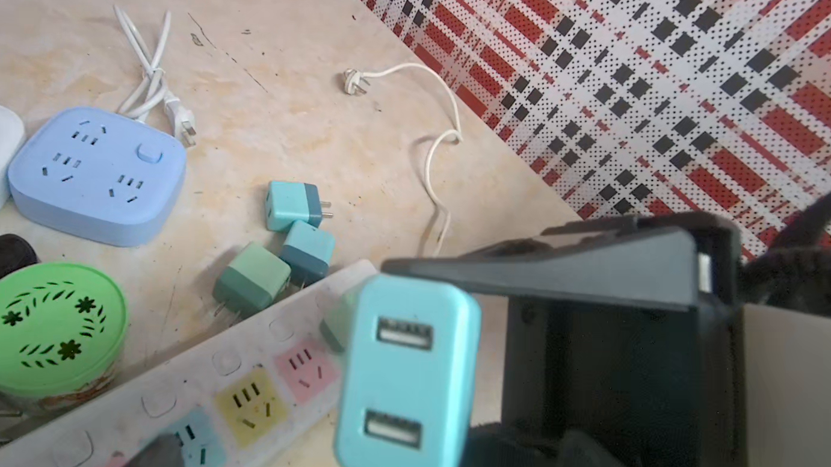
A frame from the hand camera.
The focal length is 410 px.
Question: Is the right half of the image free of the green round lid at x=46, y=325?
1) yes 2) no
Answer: 1)

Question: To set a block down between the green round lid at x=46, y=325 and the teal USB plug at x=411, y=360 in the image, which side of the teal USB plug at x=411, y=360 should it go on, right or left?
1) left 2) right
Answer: 1)

